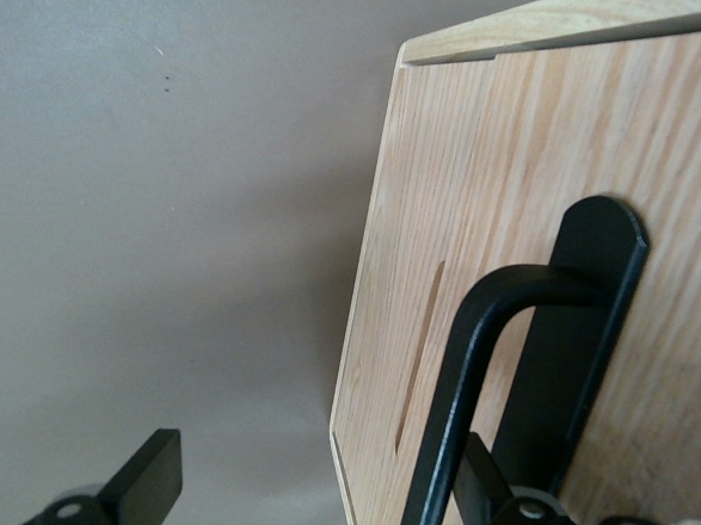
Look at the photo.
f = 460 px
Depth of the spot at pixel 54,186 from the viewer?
31.2 centimetres

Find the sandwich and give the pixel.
sandwich not visible

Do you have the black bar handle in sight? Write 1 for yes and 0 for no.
1

